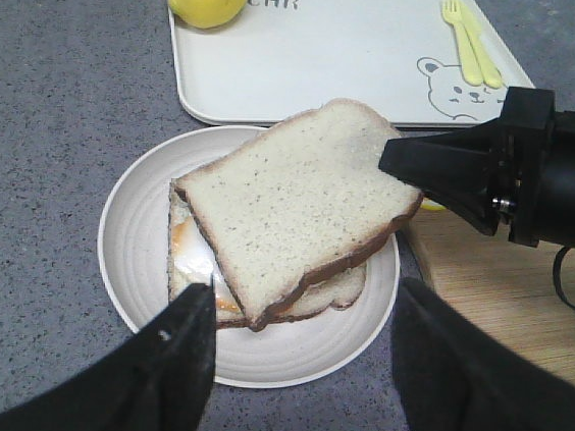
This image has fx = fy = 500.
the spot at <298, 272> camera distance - 28.5 centimetres
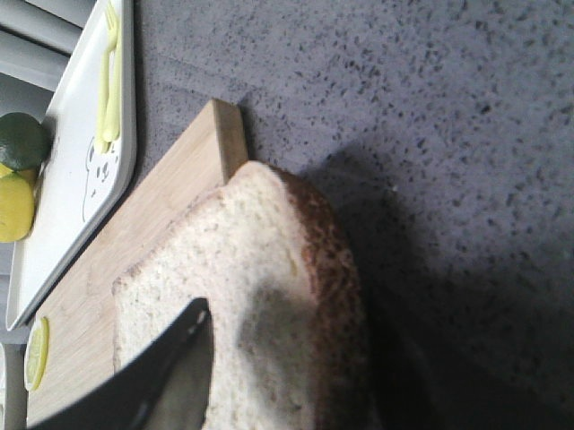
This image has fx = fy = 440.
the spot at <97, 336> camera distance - 27.9 centimetres
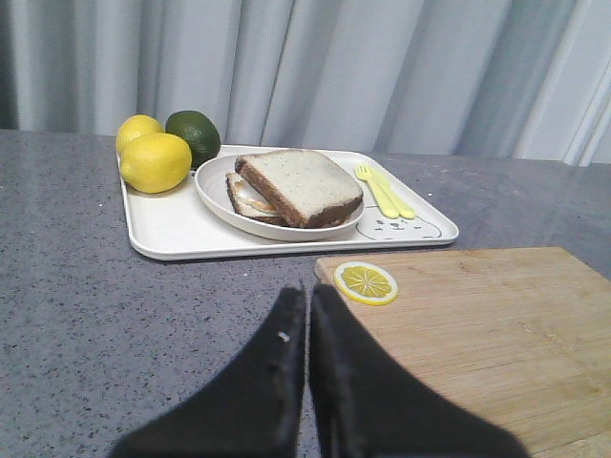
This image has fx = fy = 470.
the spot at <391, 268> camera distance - 45.7 centimetres
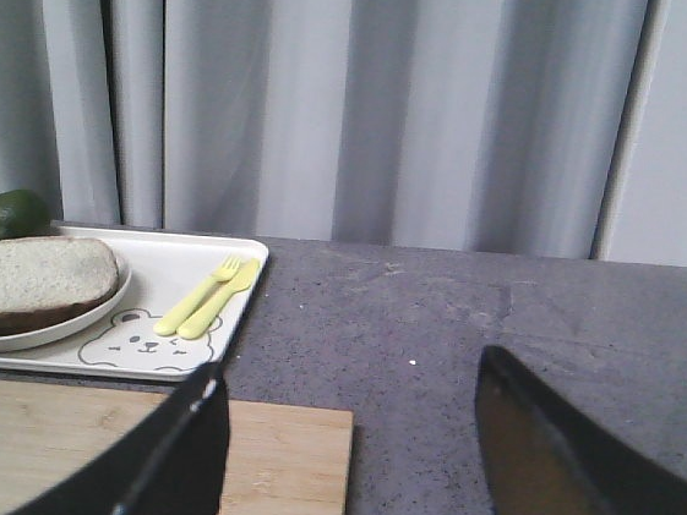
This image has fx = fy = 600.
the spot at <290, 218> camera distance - 79.4 centimetres
